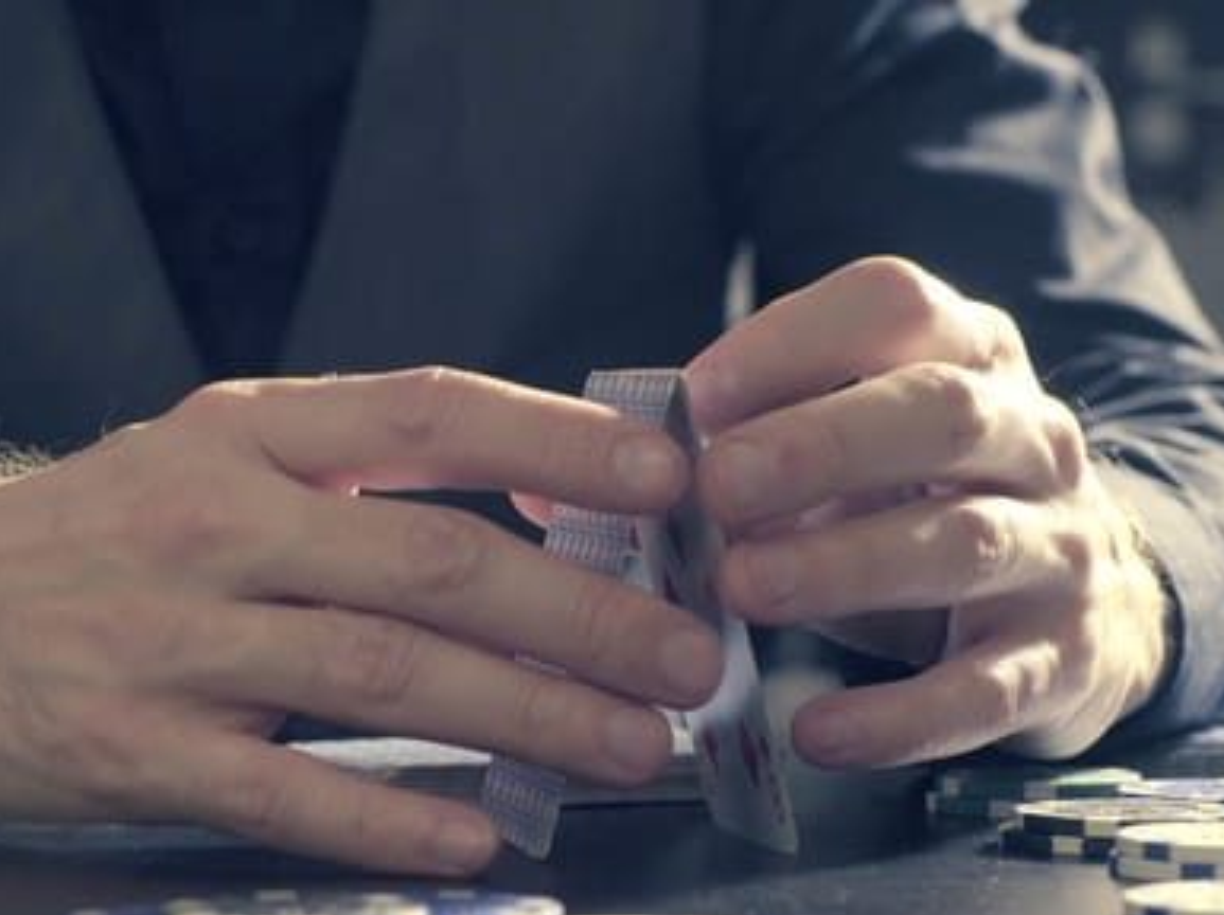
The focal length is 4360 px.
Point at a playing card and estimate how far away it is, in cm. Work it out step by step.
Location: (739, 697)
Opposite edges: (678, 382), (770, 846)
Span in the image = √((770 − 678)² + (846 − 382)²) = 473 px
Actual span ≈ 8.0 cm
Depth = focal length × actual span ÷ span in the image = 4360 × 8.0 ÷ 473 = 73.7 cm
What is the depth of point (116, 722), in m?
0.731
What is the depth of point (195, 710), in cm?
73.5
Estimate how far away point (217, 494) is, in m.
0.727
